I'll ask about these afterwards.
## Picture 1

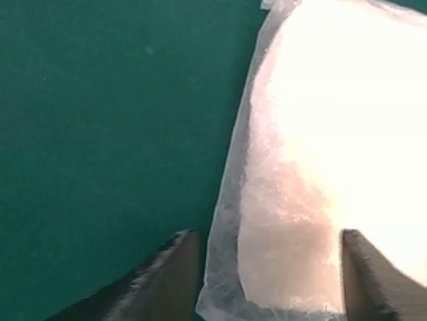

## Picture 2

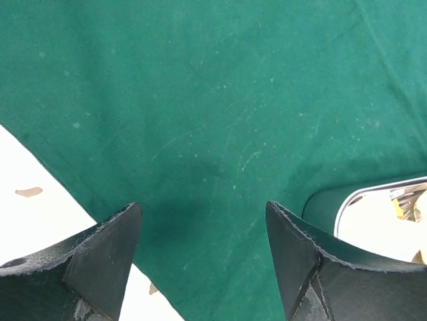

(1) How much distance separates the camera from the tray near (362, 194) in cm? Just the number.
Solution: 20.4
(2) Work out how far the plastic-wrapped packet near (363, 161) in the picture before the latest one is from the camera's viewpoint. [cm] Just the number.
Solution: 16.5
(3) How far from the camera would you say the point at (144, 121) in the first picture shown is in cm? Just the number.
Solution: 17.5
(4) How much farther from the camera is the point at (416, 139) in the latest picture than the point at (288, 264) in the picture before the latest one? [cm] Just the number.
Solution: 10.9
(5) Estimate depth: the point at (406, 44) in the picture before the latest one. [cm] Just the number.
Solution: 16.5
